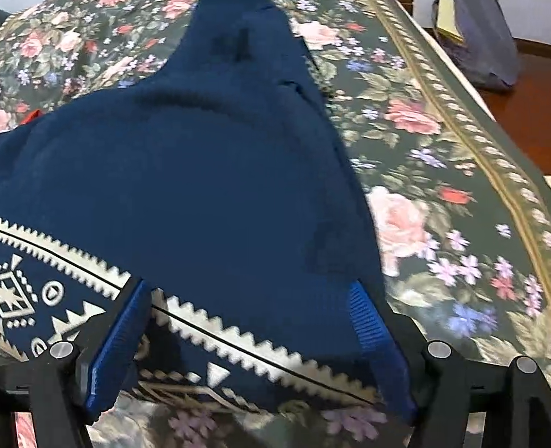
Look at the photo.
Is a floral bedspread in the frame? yes
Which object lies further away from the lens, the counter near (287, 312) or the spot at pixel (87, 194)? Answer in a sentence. I can't see the counter here.
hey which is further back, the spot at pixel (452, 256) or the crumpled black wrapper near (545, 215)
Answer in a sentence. I can't find the crumpled black wrapper in this picture.
